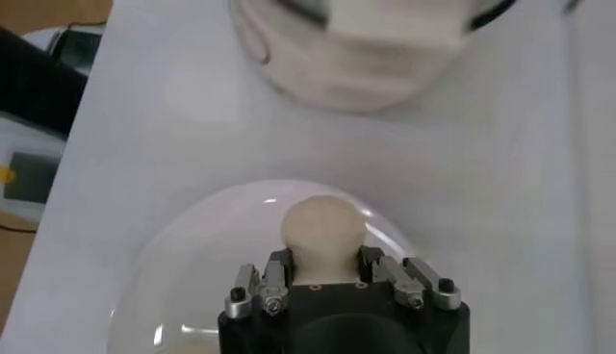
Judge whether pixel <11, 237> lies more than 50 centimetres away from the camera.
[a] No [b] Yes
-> [b]
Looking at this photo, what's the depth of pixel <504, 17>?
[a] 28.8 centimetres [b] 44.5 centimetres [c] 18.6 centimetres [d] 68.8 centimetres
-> [b]
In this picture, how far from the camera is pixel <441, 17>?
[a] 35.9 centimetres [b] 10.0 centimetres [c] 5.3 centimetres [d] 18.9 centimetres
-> [d]
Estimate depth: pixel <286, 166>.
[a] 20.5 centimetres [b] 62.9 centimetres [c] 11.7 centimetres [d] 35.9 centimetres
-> [d]
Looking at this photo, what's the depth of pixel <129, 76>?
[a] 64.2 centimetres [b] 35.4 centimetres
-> [b]
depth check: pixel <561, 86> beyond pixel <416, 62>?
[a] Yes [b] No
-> [a]
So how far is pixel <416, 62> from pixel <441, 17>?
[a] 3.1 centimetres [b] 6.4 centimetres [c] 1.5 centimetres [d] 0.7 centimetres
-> [b]
